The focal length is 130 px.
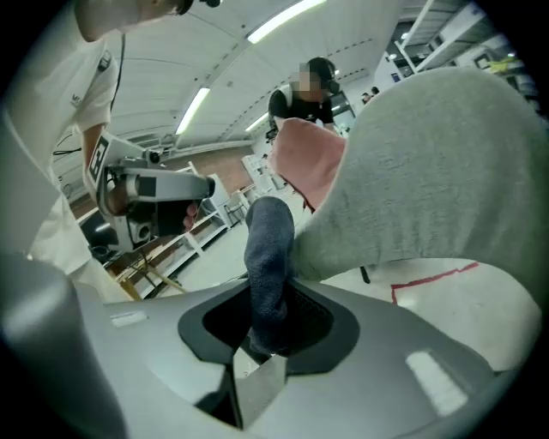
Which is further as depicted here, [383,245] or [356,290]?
[356,290]

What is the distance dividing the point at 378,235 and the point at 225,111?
4214 millimetres

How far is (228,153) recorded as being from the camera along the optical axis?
4748 mm

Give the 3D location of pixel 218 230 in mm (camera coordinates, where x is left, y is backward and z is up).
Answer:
(1433, -3274, -368)

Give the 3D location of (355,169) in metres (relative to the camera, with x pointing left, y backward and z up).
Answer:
(-0.126, -0.171, 0.071)

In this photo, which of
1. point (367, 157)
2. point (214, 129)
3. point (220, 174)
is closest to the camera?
point (367, 157)

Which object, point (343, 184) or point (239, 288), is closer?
point (239, 288)

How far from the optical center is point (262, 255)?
0.10 m

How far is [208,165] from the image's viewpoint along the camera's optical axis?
3.97m

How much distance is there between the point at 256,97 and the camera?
2867 mm

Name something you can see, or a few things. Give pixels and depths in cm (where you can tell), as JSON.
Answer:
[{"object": "cloth", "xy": [268, 257], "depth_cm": 9.4}, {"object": "grey chair", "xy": [429, 163]}]

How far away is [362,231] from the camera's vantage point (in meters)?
0.19

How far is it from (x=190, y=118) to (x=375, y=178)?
3044 millimetres

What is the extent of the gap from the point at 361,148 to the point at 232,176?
197.95 inches

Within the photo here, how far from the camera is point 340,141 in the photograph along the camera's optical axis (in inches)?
14.50

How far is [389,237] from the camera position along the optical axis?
0.555 feet

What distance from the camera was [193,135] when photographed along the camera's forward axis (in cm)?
316.4

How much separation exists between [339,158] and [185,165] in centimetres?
433.7
